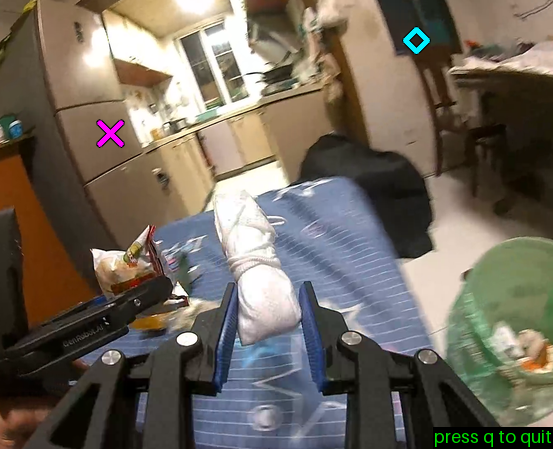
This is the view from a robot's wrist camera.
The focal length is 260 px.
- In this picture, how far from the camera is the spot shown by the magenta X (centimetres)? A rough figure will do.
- Around 105 cm
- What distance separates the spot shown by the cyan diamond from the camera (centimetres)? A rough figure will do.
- Around 123 cm
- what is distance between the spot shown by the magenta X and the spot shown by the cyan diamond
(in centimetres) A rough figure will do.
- Around 202 cm
